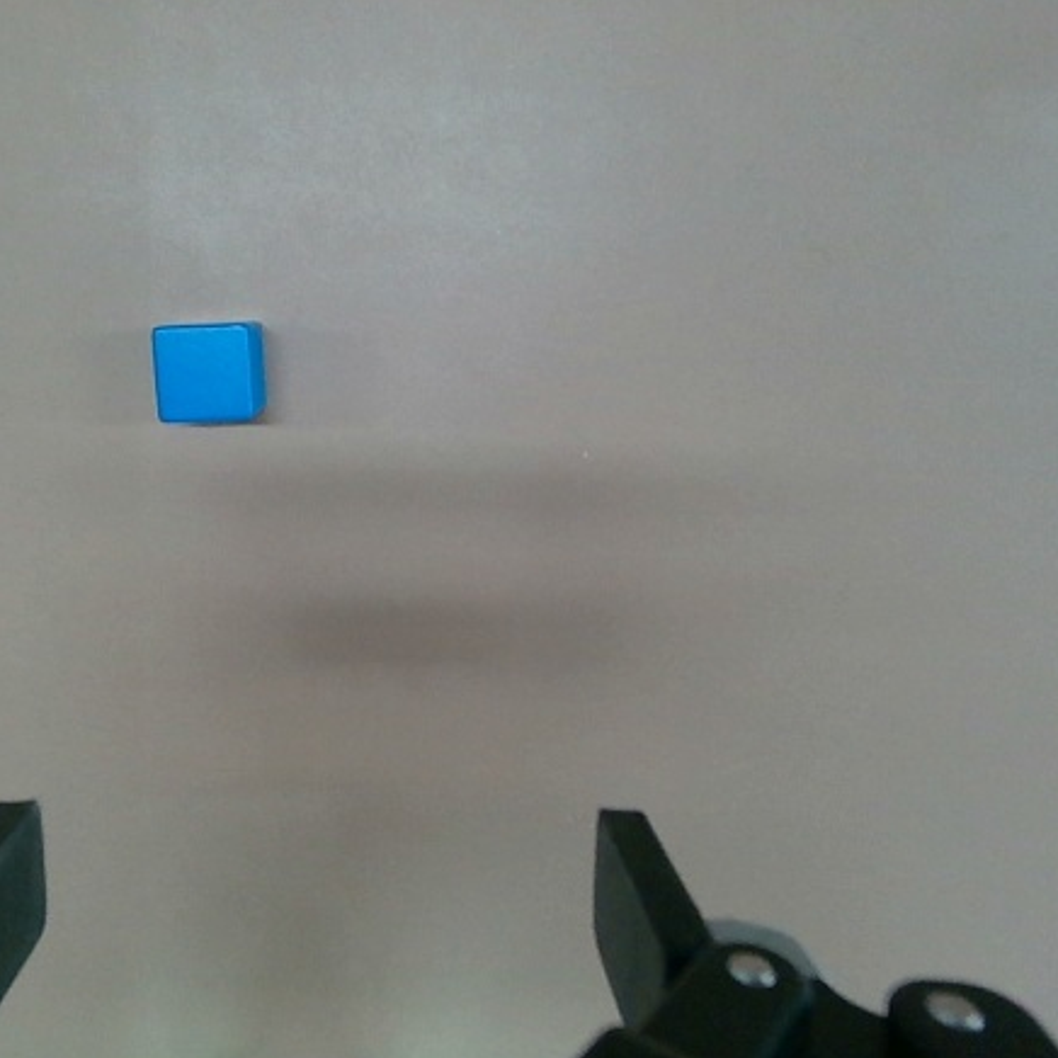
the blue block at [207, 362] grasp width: 6 centimetres
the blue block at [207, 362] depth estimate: 48 centimetres
